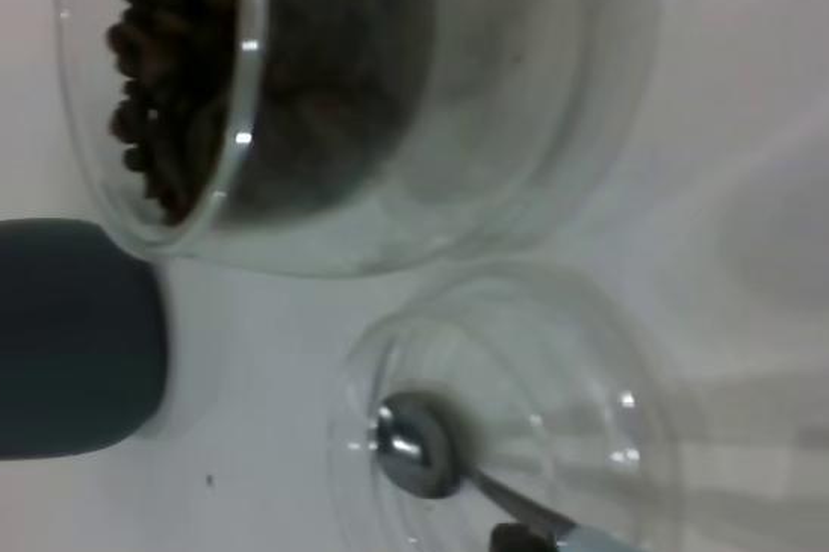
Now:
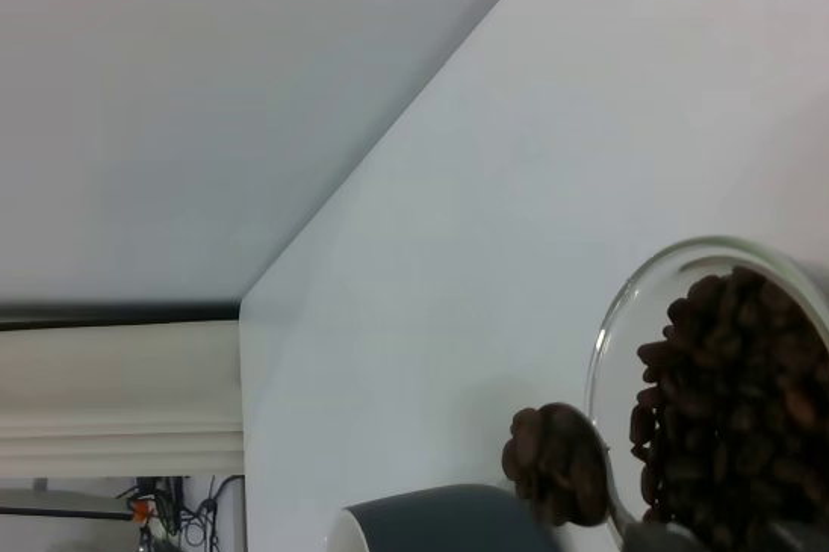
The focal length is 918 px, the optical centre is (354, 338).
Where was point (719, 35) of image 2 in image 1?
out of view
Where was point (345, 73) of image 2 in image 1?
out of view
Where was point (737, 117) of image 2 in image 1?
out of view
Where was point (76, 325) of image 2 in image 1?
out of view
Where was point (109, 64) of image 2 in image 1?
out of view
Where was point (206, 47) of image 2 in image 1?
out of view
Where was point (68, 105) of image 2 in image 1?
out of view
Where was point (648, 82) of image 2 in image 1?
out of view
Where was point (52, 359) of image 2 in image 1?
out of view
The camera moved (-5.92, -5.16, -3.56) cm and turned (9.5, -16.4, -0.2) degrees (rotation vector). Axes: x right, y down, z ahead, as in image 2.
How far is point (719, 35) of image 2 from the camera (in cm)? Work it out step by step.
In image 1: out of view, so can't triangulate
Estimated depth ≈ 30.1 cm
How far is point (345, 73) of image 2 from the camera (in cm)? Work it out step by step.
In image 1: out of view, so can't triangulate
Estimated depth ≈ 50.5 cm
